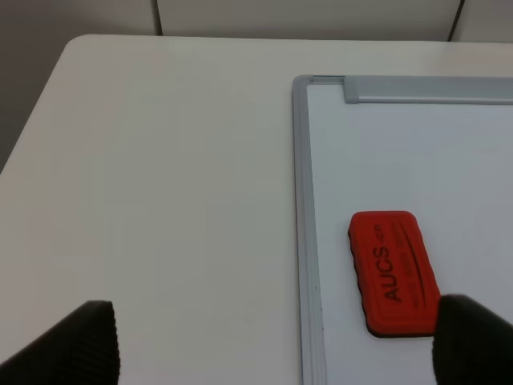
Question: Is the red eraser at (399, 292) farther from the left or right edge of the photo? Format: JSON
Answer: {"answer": "left"}

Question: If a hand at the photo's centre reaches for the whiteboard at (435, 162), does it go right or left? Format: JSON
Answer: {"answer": "right"}

